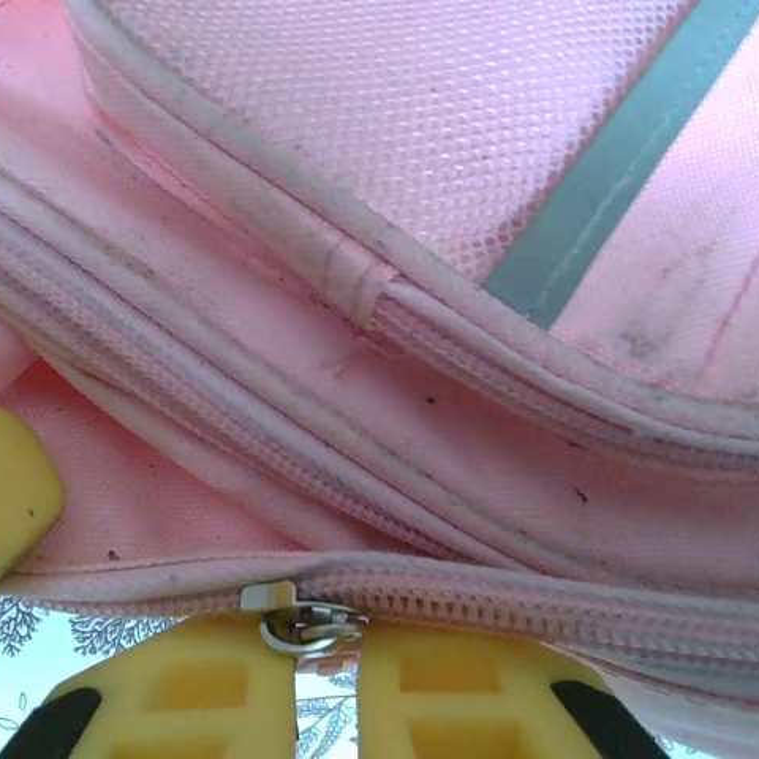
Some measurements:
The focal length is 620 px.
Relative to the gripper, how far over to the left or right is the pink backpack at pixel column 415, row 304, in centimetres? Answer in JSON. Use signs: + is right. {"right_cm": 1.2}
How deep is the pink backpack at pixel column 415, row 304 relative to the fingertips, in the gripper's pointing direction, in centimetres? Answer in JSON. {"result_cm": 0.8}
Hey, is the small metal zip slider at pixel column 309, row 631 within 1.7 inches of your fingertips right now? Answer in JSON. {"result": true}
